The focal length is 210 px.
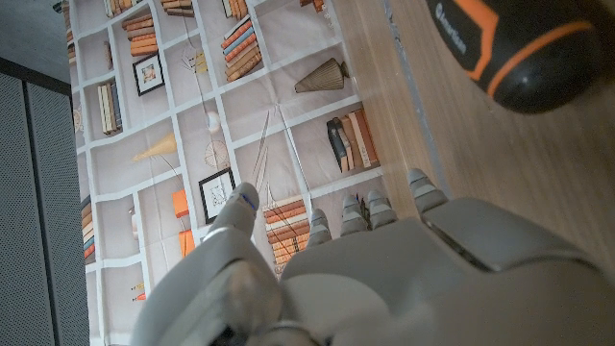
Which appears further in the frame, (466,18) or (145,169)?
(145,169)

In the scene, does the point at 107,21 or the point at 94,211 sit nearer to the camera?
the point at 94,211

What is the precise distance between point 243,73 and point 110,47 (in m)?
0.488

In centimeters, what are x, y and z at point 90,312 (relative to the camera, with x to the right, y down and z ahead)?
(-56.8, 33.1, 57.4)

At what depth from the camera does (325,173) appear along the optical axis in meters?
0.509

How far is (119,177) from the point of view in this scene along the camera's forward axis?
615mm

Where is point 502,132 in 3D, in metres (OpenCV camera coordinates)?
(0.129, -0.028, 0.138)

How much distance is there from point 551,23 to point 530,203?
0.094 m

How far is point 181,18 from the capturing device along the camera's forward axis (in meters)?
0.640

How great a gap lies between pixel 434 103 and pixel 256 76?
47.5cm

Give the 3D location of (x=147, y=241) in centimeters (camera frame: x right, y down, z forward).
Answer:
(-41.3, 15.4, 56.8)

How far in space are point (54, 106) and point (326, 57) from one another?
156.0 cm

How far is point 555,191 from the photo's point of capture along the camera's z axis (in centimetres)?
11.4

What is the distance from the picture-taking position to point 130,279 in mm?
564

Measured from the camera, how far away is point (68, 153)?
3.923 ft

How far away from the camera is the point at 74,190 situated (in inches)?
46.98

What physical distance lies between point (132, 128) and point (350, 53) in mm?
638

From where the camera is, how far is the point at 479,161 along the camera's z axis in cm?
16.5

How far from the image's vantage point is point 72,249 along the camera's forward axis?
1.138 m

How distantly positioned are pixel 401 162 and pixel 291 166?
25.6 cm

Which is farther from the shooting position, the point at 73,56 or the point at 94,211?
the point at 73,56

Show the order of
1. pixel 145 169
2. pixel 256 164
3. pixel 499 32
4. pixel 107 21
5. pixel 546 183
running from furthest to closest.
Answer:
pixel 107 21, pixel 145 169, pixel 256 164, pixel 546 183, pixel 499 32

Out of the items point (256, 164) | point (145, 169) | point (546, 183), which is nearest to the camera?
point (546, 183)
